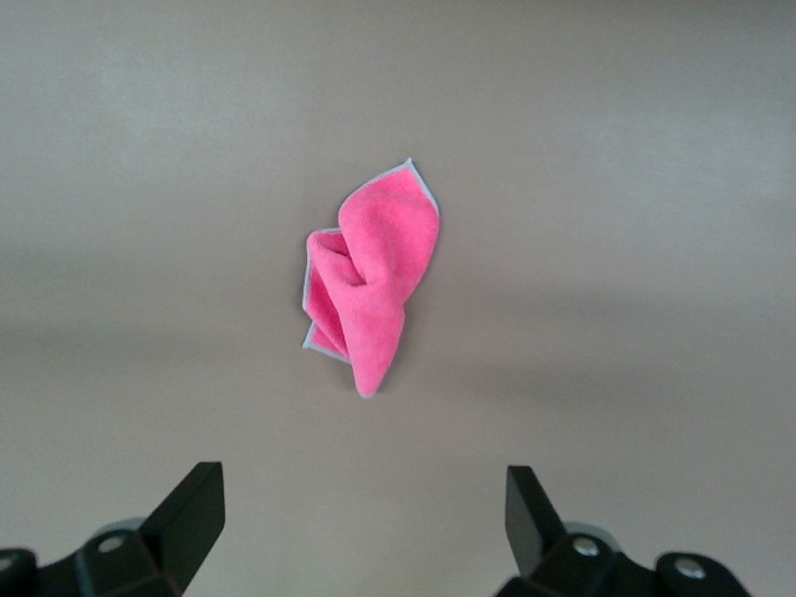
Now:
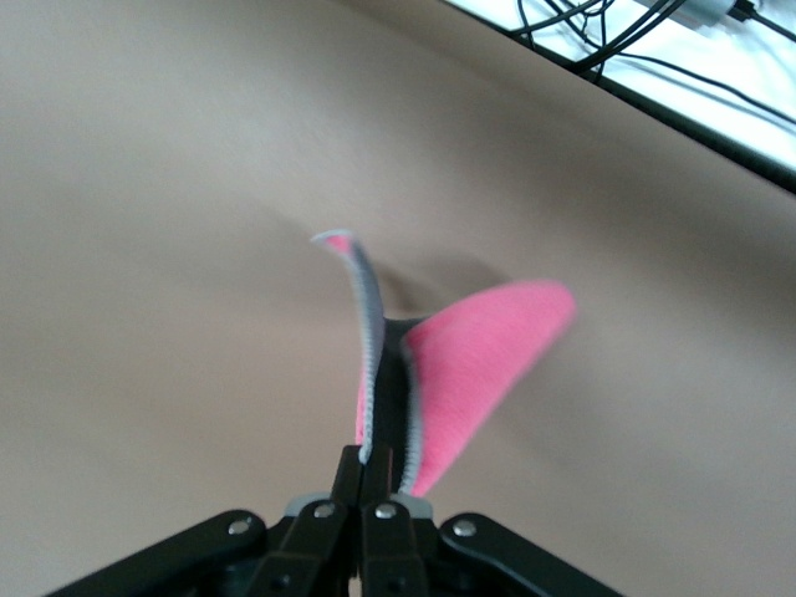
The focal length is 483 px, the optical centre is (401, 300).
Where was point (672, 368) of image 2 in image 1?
[494, 50]
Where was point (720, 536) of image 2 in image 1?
[592, 187]
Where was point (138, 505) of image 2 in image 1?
[101, 367]
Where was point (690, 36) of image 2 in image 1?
out of view
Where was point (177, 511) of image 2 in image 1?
[135, 358]
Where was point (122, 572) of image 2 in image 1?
on the gripper
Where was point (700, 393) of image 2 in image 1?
[527, 63]
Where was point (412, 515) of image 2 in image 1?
on the gripper
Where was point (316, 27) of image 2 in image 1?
out of view
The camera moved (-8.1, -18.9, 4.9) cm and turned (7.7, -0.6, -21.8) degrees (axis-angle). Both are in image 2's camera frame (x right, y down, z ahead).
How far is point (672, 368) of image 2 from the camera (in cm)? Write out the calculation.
Same point in image 1: (494, 50)
Lens distortion: small
Without the rotation = (494, 50) rotated by (-7.7, 0.6, 21.8) degrees = (565, 175)
Disparity in y = 175 - 368 = -193 px
Pixels from centre = 175 - 300 = -125 px
Depth = (focal length * move down - pixels from centre * move ahead) / disparity = (483 * (-18.9) - (-125) * 4.9) / (-193) = (-9128.7 - (-612.5)) / (-193) = -8516.2 / (-193) = 44.1 cm
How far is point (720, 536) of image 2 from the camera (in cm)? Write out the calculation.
Same point in image 1: (592, 187)
Lens distortion: small
Without the rotation = (592, 187) rotated by (-7.7, 0.6, 21.8) degrees = (611, 331)
Disparity in y = 331 - 536 = -205 px
Pixels from centre = 331 - 300 = 31 px
Depth = (focal length * move down - pixels from centre * move ahead) / disparity = (483 * (-18.9) - 31 * 4.9) / (-205) = (-9128.7 - 151.9) / (-205) = -9280.6 / (-205) = 45.3 cm
